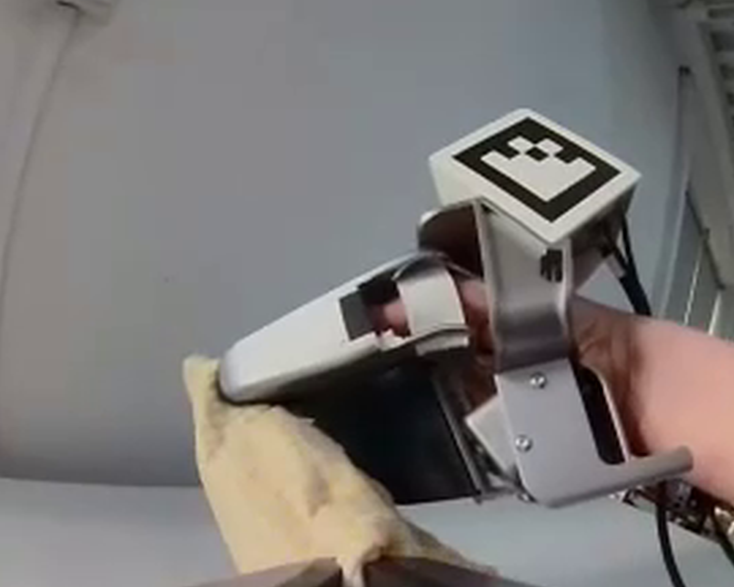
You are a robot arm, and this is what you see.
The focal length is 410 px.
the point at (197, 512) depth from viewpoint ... 13.2 in.
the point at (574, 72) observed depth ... 35.8 in.
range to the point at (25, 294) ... 12.8 in.
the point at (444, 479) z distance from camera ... 6.4 in.
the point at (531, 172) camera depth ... 6.1 in.
